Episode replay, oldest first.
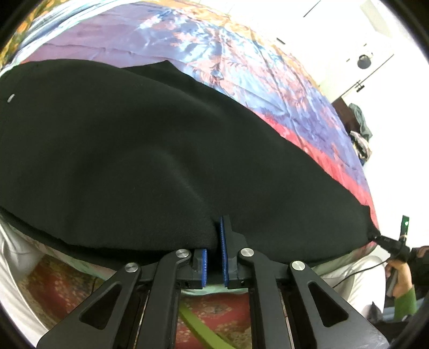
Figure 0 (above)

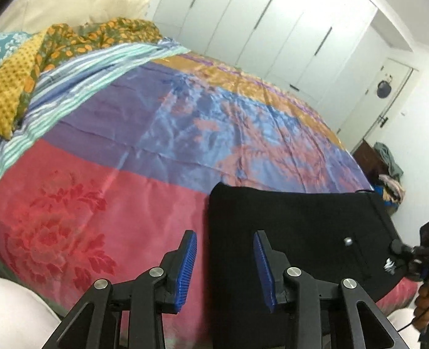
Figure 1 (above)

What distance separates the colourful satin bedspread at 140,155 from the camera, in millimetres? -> 346 millimetres
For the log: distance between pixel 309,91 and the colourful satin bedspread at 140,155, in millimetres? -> 2512 millimetres
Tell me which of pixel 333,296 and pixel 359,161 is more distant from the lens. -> pixel 359,161
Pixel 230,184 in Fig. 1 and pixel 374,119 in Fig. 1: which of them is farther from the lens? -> pixel 374,119 in Fig. 1
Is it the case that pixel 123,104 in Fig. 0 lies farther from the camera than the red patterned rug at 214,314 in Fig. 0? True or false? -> false
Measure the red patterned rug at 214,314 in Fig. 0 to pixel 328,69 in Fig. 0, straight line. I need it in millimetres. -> 3563 millimetres
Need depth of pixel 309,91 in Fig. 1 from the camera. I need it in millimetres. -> 2131 millimetres
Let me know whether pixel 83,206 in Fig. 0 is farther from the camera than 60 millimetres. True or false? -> true
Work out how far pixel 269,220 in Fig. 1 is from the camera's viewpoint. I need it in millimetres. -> 260 millimetres
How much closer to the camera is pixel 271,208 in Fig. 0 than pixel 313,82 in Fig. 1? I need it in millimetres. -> 1890 millimetres
